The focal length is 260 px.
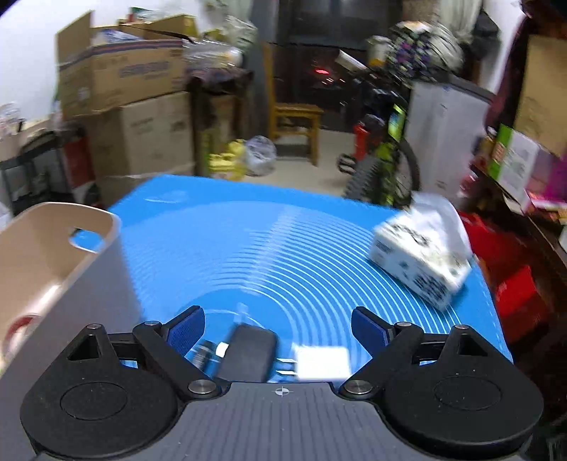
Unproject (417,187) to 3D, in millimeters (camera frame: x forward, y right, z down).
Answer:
(1205, 699, -318)

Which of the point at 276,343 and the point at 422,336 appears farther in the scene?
the point at 276,343

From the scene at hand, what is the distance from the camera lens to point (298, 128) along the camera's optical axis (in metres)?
2.068

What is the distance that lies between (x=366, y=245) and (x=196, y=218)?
0.278 metres

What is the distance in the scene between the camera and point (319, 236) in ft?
1.303

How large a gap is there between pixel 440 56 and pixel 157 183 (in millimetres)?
1734

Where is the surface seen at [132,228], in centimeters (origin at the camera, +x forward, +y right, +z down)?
(40.0, -25.5, -3.6)

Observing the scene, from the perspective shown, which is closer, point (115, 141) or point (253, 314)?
point (253, 314)

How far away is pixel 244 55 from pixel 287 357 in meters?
1.836

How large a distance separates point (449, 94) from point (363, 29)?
6.510 ft

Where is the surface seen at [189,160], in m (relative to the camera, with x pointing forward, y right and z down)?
(1.134, -0.429, -0.414)

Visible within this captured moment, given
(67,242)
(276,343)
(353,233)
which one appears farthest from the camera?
(353,233)

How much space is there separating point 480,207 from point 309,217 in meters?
0.929

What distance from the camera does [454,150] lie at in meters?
1.033

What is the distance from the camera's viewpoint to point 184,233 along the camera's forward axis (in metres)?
0.391

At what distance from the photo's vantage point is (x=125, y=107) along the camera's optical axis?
67.5 centimetres

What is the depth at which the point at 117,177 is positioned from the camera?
0.828 metres

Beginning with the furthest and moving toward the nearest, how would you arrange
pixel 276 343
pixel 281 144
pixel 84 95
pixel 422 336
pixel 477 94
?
pixel 281 144, pixel 477 94, pixel 84 95, pixel 276 343, pixel 422 336

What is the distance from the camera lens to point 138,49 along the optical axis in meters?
0.607

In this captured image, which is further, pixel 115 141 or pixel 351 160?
pixel 351 160

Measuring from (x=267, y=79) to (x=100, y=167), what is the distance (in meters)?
1.336

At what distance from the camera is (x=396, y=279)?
32.5 centimetres

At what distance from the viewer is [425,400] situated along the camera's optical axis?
0.047 metres
